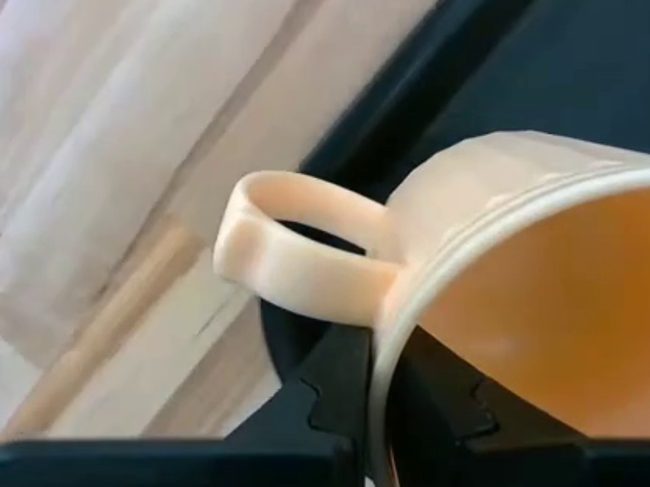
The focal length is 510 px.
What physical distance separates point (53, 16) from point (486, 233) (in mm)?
204

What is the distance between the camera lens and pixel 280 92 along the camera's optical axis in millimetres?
196

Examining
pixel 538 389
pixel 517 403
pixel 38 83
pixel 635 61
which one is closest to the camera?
pixel 517 403

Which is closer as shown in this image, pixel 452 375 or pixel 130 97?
pixel 452 375

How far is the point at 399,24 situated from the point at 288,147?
6.2cm

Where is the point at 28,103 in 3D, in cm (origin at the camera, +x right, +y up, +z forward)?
(-12.1, 5.7, 20.7)

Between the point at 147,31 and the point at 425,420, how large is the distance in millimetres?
188

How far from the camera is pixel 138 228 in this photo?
0.21 metres

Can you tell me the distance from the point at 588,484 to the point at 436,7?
7.22 inches

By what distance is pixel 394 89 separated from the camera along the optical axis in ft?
0.59

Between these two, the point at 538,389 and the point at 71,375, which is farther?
the point at 71,375

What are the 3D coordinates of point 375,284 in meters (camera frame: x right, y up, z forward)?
(0.009, -0.008, 0.094)

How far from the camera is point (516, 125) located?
188mm

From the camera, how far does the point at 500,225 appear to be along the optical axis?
76 mm

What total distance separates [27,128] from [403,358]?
19.6cm

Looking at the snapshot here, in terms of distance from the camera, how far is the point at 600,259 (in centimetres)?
13.0

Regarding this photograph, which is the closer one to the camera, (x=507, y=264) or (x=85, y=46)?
(x=507, y=264)

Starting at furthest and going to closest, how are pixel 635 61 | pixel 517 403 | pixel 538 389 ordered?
pixel 635 61, pixel 538 389, pixel 517 403

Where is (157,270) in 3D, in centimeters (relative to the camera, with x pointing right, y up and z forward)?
(-6.9, -1.1, 20.8)

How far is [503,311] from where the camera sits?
0.446ft

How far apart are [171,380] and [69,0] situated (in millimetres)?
159

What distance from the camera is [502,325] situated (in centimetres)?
13.6

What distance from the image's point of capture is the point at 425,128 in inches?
7.53
